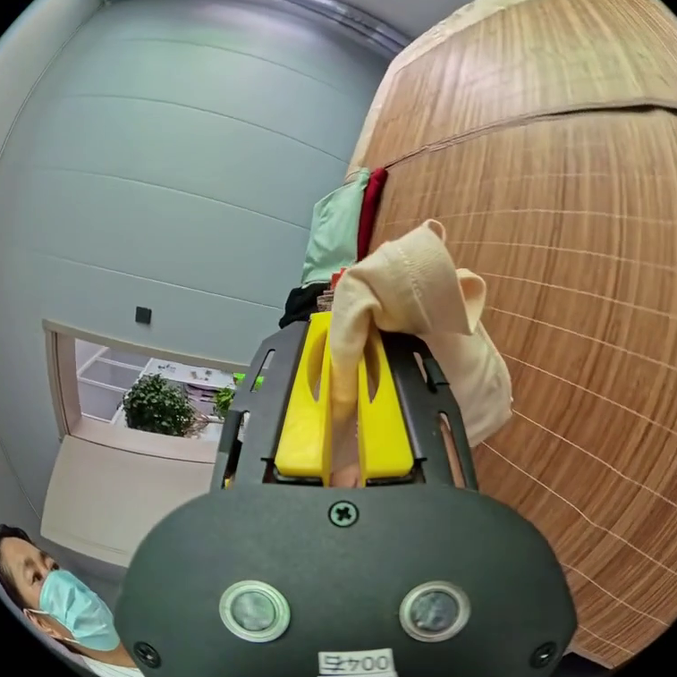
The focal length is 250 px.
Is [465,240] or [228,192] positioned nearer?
[465,240]

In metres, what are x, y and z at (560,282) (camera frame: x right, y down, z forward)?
(0.306, -0.073, 0.253)

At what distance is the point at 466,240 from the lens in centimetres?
40.6

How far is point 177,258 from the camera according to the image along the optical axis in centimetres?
123.6

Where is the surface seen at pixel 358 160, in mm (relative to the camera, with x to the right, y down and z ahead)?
(76, -738, 871)

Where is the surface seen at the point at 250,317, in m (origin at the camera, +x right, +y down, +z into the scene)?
(-0.559, -0.132, 1.526)

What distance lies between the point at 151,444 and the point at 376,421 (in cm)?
224.0

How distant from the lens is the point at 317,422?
7.2 centimetres

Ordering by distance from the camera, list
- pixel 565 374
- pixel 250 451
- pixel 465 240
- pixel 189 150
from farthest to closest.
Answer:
pixel 189 150
pixel 465 240
pixel 565 374
pixel 250 451

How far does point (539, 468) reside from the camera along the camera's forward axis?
0.231 meters

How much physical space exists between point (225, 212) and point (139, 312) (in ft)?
2.632

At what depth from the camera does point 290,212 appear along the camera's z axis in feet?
4.620

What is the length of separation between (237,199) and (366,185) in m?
0.958

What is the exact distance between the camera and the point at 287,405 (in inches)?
3.01

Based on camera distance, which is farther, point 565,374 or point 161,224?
point 161,224

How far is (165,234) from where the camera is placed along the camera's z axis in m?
1.158

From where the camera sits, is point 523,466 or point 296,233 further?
point 296,233

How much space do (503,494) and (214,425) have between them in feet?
8.841

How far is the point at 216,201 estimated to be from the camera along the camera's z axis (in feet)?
3.997

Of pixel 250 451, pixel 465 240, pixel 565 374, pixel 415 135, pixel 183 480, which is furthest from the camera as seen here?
pixel 183 480

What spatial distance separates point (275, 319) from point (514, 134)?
4.963ft

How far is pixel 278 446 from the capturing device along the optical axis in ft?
0.217

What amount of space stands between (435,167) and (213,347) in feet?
4.975
